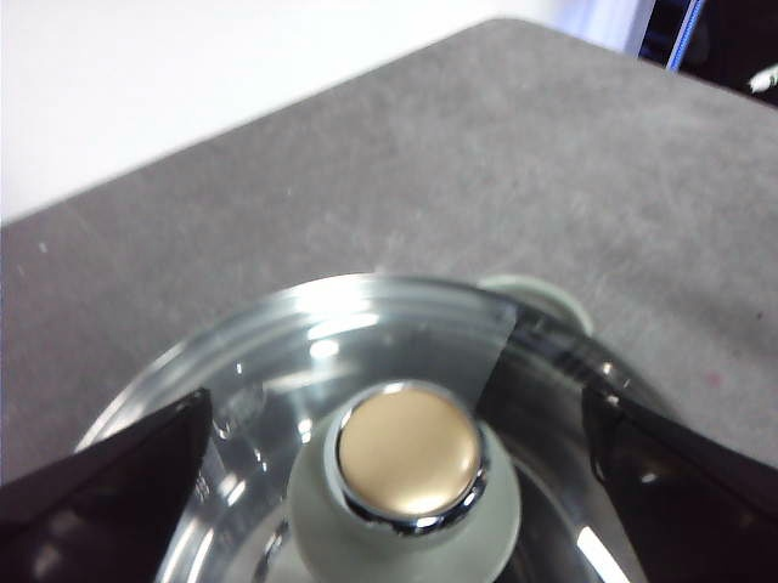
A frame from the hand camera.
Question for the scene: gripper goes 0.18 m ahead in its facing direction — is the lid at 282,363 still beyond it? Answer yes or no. No.
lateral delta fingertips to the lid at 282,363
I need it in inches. 2.1 in to the left.
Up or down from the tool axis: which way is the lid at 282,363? Down.
